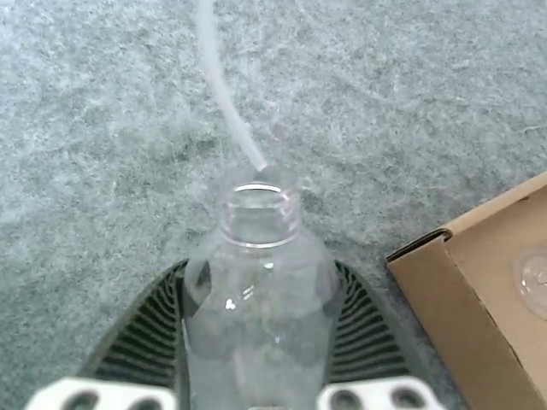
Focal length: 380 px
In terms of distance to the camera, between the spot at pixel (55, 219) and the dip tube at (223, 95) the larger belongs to the dip tube at (223, 95).
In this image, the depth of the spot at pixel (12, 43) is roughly 20 cm.
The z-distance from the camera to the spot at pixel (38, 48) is 20 cm.
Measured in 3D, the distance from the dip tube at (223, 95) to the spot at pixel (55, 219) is 10 cm.
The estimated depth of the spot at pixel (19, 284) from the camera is 16 cm.
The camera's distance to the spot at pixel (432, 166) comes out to 22 cm.
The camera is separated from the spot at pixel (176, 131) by 20 cm.
